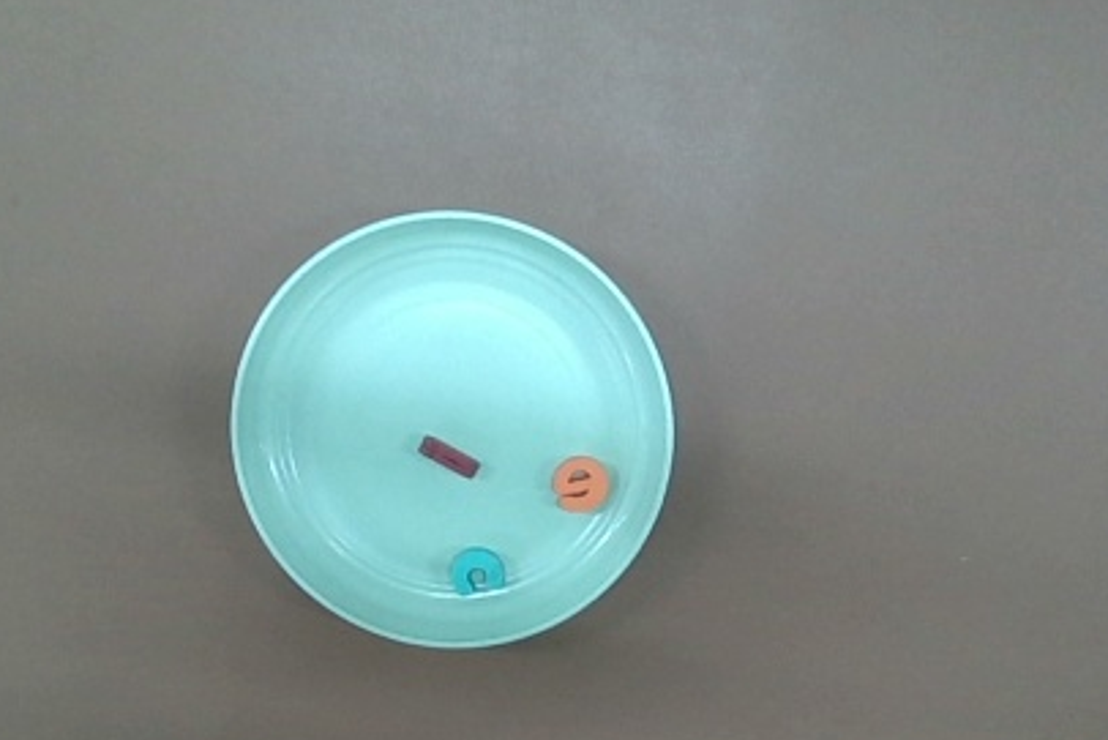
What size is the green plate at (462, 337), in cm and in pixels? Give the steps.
Real span ≈ 19.6 cm
Opposite edges: (233, 430), (672, 430)
Apparent span = 672 − 233 = 439 px
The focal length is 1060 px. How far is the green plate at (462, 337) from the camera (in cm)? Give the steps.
Distance from the camera = focal length × real span / apparent span = 1060 × 19.6 / 439 = 47.3 cm
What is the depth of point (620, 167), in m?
0.463
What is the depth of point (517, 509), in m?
0.499
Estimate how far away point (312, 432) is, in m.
0.489
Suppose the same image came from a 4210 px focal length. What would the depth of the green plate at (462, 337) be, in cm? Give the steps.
Distance from the camera = focal length × real span / apparent span = 4210 × 19.6 / 439 = 188.0 cm
